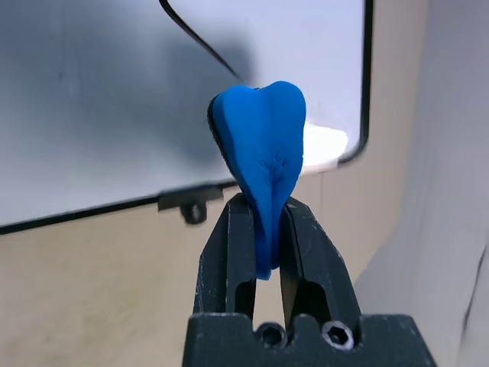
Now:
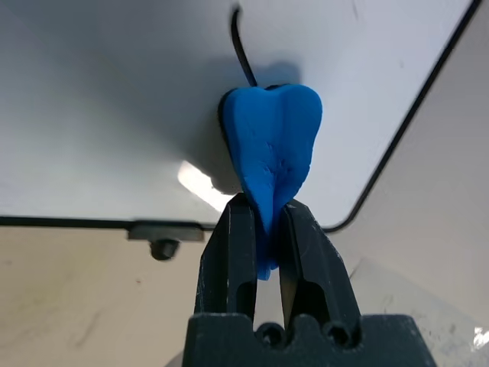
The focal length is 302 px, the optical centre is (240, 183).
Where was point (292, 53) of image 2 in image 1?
[230, 17]
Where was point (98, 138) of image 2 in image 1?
[116, 133]
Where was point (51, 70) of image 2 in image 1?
[72, 95]
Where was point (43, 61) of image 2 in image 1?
[66, 90]
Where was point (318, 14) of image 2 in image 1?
out of view
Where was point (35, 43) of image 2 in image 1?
[58, 80]
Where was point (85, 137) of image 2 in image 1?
[108, 135]
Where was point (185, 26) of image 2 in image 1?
[142, 30]
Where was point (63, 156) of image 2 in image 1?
[99, 154]
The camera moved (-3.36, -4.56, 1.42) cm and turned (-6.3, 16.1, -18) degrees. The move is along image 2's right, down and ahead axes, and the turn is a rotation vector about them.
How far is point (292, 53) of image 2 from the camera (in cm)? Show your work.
In image 1: (230, 17)
Lens distortion: small
With the camera's turn undone = (230, 17) rotated by (6.3, -16.1, 18) degrees = (204, -42)
Parallax in y = -42 - 53 = -95 px
Pixels from centre = -42 - 183 = -225 px
Depth = (focal length * move down - pixels from centre * move ahead) / parallax = (302 * (-4.56) - (-225) * 1.42) / (-95) = (-1377.12 - (-319.5)) / (-95) = -1057.62 / (-95) = 11.1 cm
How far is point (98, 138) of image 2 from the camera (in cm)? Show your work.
In image 1: (116, 133)
Lens distortion: small
With the camera's turn undone = (116, 133) rotated by (6.3, -16.1, 18) degrees = (29, 28)
Parallax in y = 28 - 138 = -110 px
Pixels from centre = 28 - 183 = -155 px
Depth = (focal length * move down - pixels from centre * move ahead) / parallax = (302 * (-4.56) - (-155) * 1.42) / (-110) = (-1377.12 - (-220.1)) / (-110) = -1157.02 / (-110) = 10.5 cm
